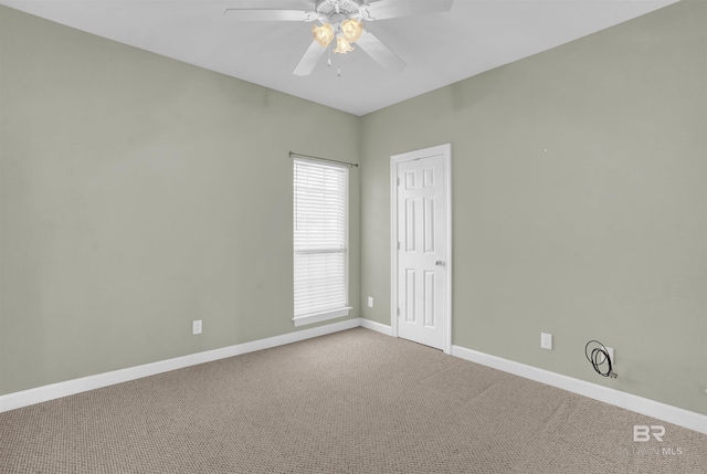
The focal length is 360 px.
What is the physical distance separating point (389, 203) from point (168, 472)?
3.27 m

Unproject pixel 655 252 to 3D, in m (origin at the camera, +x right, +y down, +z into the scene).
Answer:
(2.09, 0.11, 2.46)

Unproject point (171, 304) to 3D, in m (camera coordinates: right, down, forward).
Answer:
(-1.62, 0.60, 3.18)

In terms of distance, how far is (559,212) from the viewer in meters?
2.93

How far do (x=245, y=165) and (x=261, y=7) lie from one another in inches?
61.9

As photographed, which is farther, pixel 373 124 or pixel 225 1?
pixel 373 124

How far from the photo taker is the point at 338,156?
4.45 meters

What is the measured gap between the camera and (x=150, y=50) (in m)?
3.03

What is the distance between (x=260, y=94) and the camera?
3732mm

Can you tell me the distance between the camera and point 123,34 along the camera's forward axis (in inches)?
110

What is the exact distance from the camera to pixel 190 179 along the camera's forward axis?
10.8 ft

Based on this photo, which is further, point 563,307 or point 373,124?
point 373,124

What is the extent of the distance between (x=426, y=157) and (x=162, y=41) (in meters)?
2.66

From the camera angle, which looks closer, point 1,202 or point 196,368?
point 1,202

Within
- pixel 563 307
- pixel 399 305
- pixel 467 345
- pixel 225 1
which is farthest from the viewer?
pixel 399 305

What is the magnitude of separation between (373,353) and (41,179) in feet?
10.3

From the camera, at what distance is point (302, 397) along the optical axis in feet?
8.88

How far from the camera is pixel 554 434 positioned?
2225 millimetres

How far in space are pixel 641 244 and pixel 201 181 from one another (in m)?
3.61

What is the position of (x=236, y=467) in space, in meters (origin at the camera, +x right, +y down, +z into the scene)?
(-0.62, 1.23, 1.90)

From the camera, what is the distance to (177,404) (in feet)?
8.41

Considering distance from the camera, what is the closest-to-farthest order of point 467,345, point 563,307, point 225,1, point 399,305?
point 225,1 < point 563,307 < point 467,345 < point 399,305

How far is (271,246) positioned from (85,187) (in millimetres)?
1675
